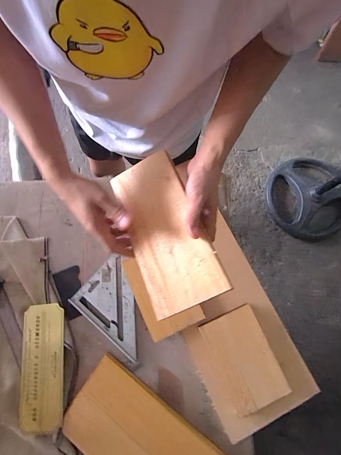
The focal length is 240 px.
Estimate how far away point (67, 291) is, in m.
0.499
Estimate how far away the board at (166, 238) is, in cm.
37.2
